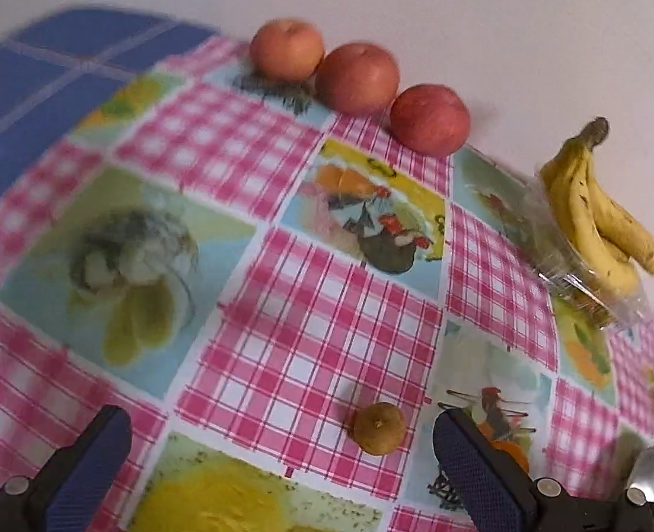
<question>Out of the small round brown-green fruit at x=379, y=428 and the point at x=75, y=108, which one is the farther away? Use a full sentence.</question>
<answer>In terms of distance to the camera, between the small round brown-green fruit at x=379, y=428 and the point at x=75, y=108 the larger belongs to the point at x=75, y=108.</answer>
<question>Can you tell how far the point at x=114, y=149 is from the camera? Use a full sentence.</question>
<answer>The estimated depth of the point at x=114, y=149 from the camera is 21.0 centimeters.</answer>
<question>Tell me if the point at x=107, y=135 is farther away than the point at x=99, y=229. (Y/N)</question>
<answer>Y.</answer>
<question>Looking at this photo, what's the depth of the point at x=26, y=261? Use a full sentence.</question>
<answer>The point at x=26, y=261 is at a depth of 15.0 centimeters.</answer>
<question>Distance, the point at x=309, y=199 to the small round brown-green fruit at x=379, y=428? Use a full sentence.</question>
<answer>The small round brown-green fruit at x=379, y=428 lies at a distance from the point at x=309, y=199 of about 15.0 centimeters.</answer>
<question>Say the depth of the point at x=309, y=199. Use a full sentence.</question>
<answer>The camera is separated from the point at x=309, y=199 by 24.0 centimeters.</answer>
